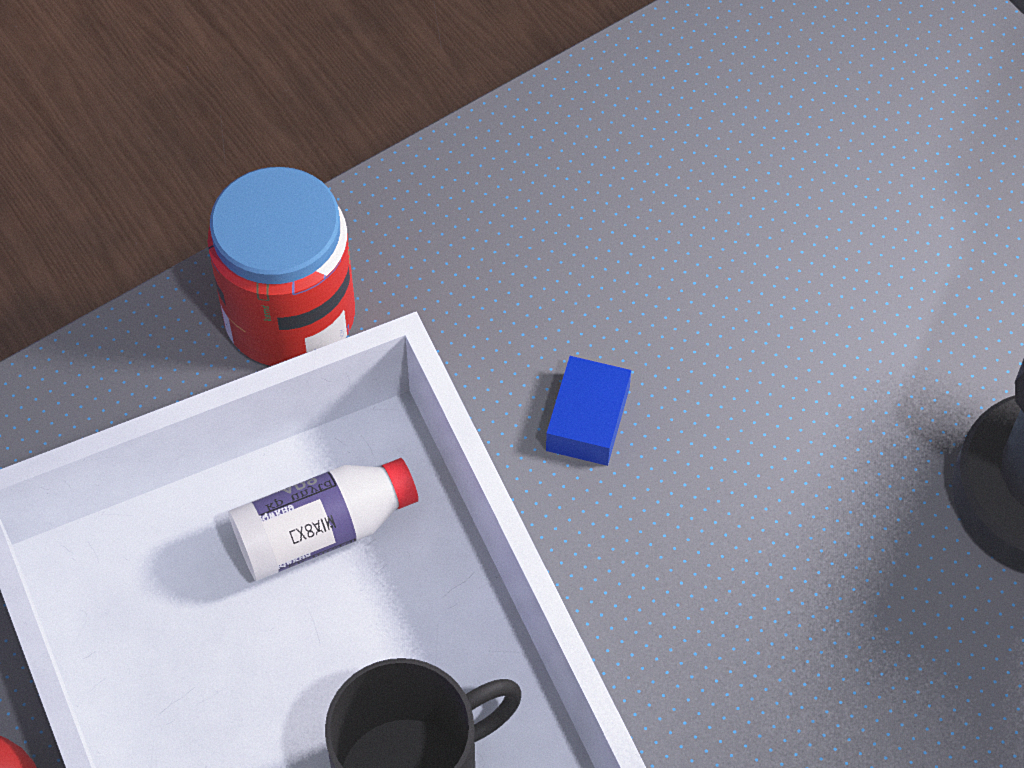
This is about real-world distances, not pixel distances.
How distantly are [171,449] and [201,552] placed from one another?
0.225ft

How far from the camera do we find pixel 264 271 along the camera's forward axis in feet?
4.479

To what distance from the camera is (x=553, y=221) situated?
1.524 m

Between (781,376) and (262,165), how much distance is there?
129.7cm

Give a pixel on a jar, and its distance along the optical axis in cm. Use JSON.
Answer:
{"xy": [281, 264], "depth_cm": 136.7}

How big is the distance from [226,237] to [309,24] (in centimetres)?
141.9

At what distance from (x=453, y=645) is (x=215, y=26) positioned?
154.5 centimetres

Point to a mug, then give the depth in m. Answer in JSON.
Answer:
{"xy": [411, 717], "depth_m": 1.333}

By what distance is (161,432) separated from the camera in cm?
136.2

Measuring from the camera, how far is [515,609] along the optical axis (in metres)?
1.377

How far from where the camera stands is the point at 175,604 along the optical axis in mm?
1378

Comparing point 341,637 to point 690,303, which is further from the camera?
point 690,303

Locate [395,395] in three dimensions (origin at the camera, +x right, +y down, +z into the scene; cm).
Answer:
(-7.7, 0.8, 145.1)

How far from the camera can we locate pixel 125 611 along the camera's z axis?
1.375 metres

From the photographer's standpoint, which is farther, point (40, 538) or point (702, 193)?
point (702, 193)

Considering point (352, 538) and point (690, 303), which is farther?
point (690, 303)

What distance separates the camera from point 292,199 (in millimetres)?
1391

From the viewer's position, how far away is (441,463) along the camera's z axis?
4.683 feet

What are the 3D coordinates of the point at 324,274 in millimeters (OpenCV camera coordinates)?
(-118, -69, 1386)
